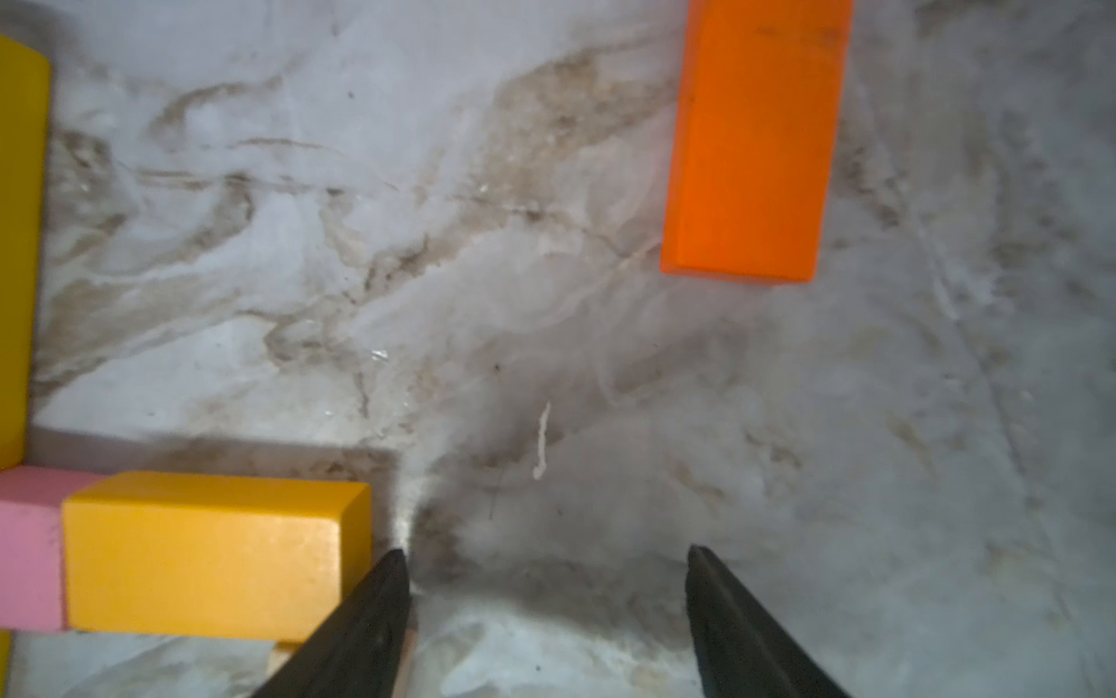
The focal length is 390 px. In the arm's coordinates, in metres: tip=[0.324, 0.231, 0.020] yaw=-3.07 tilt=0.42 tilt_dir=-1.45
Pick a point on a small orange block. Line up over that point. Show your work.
Small orange block: pixel (215, 556)
Going straight down, the gripper lands at: (553, 560)
Offset right in the picture ≈ -0.072 m
Offset up in the picture ≈ 0.009 m
Picture right, in the arm's axes = (cos(yaw), sin(yaw)) = (cos(-3.07), sin(-3.07)) = (-0.997, -0.072)
Picture up, in the arm's axes = (-sin(yaw), cos(yaw)) = (0.072, -0.997)
Move = offset right × picture right + offset up × picture up = -0.072 × (-0.997, -0.072) + 0.009 × (0.072, -0.997) = (0.072, -0.004) m
New position = tip + move = (0.324, 0.231) + (0.072, -0.004) = (0.396, 0.227) m
Length of the move = √(0.072² + (-0.004)²) = 0.072 m
Lined up already (within 0.02 m)? 0.072 ≥ 0.02, so no
